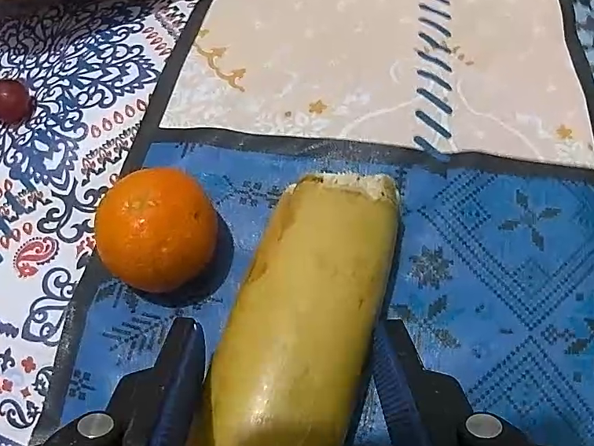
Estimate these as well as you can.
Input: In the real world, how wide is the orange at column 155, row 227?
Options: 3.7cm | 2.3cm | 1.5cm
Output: 3.7cm
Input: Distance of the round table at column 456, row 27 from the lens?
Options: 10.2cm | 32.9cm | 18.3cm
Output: 18.3cm
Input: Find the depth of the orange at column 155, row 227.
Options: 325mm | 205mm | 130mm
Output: 130mm
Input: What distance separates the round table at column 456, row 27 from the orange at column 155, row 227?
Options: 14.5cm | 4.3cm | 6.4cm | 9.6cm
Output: 14.5cm
